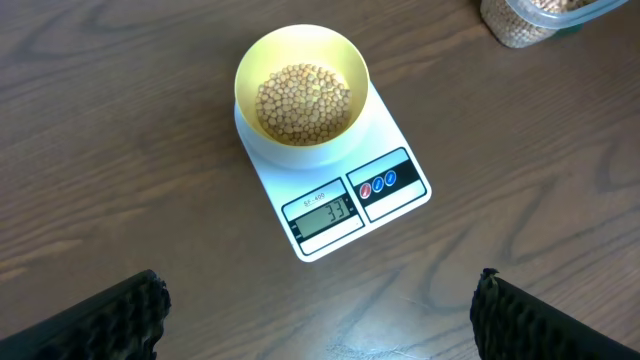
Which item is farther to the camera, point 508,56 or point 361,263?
point 508,56

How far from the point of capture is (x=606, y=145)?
357 mm

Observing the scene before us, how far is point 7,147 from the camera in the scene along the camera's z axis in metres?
0.361

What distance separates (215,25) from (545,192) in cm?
42.6

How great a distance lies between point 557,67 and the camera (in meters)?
0.380

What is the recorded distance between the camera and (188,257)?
332 millimetres

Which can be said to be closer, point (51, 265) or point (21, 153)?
point (51, 265)

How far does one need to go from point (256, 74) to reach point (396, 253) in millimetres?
225

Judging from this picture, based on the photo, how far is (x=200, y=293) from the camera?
0.323 meters

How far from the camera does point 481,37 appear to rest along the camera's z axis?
39.0 centimetres

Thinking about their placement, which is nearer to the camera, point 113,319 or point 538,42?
point 113,319

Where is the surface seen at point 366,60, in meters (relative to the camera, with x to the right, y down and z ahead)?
(0.052, -0.142, 0.383)

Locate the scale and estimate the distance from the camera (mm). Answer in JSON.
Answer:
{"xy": [420, 190], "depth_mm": 331}

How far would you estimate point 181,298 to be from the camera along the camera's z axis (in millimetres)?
322

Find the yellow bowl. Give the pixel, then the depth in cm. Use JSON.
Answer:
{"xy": [302, 105], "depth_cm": 31.7}

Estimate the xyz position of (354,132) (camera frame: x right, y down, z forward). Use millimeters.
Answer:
(30, -45, 307)

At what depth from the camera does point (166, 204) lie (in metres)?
0.345

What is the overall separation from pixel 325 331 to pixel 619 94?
424 mm

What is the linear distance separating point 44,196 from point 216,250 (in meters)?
0.200
